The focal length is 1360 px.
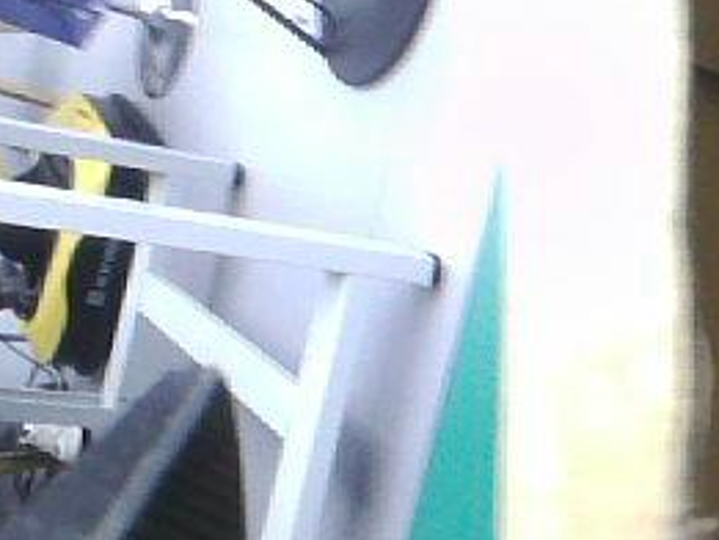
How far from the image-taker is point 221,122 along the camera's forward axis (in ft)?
10.619

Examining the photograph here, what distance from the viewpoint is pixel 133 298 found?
3081 millimetres

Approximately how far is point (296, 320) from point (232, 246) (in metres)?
0.454

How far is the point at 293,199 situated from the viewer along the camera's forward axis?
2813 millimetres

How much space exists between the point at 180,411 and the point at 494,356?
54.4cm

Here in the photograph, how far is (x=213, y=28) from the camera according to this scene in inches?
133.38

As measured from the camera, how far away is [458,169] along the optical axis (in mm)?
2253

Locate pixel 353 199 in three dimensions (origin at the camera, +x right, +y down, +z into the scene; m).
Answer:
(-0.011, -0.132, 2.576)

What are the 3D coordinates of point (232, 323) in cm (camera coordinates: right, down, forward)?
(-25.1, 10.4, 281.0)

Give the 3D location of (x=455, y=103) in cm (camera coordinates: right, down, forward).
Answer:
(16.2, -28.2, 229.3)

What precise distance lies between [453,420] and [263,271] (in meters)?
2.049

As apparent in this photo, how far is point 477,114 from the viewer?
2222 millimetres

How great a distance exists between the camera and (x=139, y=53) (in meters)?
3.814

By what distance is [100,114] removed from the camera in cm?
360.4

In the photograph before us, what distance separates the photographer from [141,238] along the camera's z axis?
2047 mm
